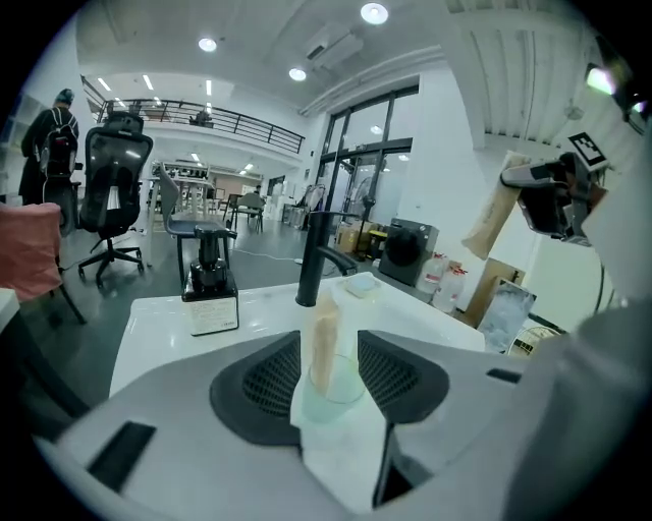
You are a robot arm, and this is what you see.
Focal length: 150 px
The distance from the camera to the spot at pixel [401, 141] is 268 centimetres.
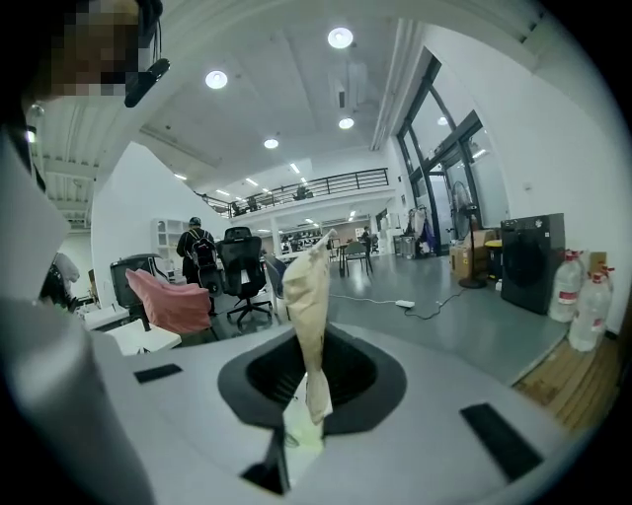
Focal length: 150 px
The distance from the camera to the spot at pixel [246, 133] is 449 centimetres.
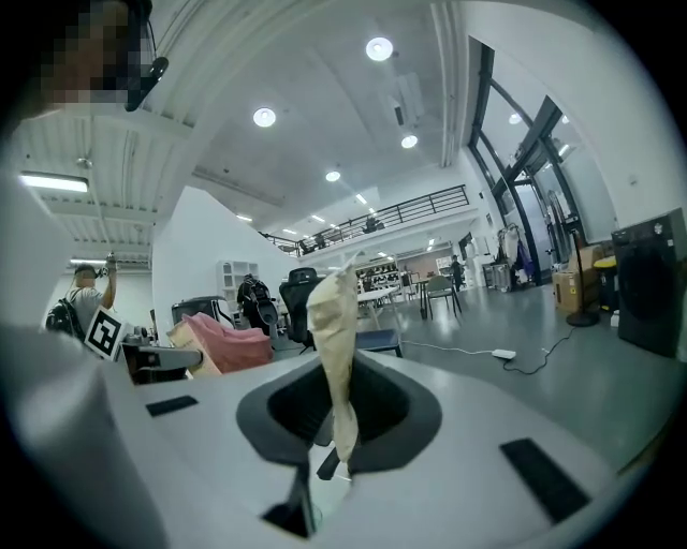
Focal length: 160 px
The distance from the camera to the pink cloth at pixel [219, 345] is 97 centimetres.
